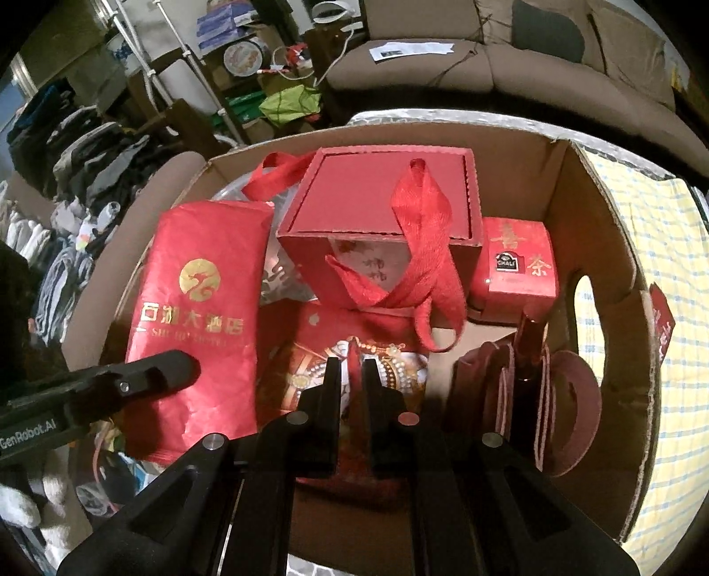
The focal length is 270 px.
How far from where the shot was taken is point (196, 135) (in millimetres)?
623

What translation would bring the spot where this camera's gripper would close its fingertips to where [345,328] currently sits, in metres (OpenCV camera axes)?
(-0.004, -0.008, 0.096)

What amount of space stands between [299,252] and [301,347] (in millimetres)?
81

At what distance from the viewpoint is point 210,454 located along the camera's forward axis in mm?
59

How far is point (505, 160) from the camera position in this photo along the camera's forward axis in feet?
0.549

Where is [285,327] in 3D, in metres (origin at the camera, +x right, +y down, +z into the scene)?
(-0.055, 0.029, 0.234)

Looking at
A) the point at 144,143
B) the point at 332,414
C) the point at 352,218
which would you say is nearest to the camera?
the point at 332,414

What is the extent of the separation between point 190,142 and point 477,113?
768 mm

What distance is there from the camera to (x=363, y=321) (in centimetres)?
22.7

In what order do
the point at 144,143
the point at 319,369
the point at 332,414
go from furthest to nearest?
the point at 144,143 > the point at 319,369 > the point at 332,414

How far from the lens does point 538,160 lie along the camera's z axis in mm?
154

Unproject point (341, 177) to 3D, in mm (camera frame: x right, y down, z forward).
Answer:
(-5, -84, 184)

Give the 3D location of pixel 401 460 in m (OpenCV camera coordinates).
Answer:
(0.015, 0.047, 0.066)

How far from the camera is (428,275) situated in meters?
0.127

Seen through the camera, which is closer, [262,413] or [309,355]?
[262,413]

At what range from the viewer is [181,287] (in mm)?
129

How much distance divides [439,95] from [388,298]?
960mm

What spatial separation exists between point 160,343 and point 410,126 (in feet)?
0.708

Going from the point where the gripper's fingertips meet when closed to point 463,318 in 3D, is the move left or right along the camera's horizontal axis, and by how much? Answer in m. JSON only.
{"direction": "right", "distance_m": 0.055}

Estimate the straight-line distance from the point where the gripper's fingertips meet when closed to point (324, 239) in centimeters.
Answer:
7.6

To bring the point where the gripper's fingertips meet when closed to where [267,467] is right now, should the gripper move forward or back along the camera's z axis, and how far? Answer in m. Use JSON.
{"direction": "back", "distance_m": 0.071}

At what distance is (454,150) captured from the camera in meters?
0.171

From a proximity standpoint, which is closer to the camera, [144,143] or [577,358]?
[577,358]

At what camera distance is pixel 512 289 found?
17.0 cm

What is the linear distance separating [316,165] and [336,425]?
18.4 cm

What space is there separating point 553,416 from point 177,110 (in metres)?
0.938
